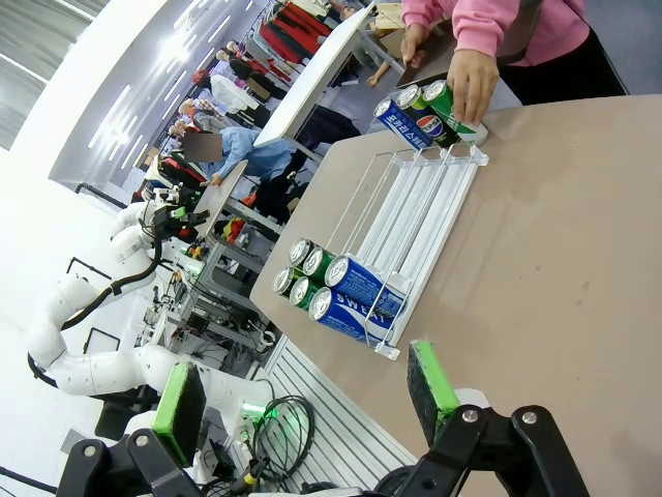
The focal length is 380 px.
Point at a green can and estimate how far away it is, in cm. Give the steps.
Pixel: (316, 264)
Endpoints: (311, 278), (324, 249)
Size in pixels = √((324 − 311)² + (278 − 249)²) = 32 px
Real size ≈ 5.3 cm
Depth = focal length × real size ÷ size in pixels = 380 × 5.3 ÷ 32 = 62.9 cm
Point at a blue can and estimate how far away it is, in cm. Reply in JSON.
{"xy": [332, 310], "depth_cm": 53.2}
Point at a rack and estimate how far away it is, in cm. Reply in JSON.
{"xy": [400, 232], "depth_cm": 70.3}
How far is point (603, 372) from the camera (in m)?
0.31
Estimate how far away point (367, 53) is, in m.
3.49
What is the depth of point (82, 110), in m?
3.27
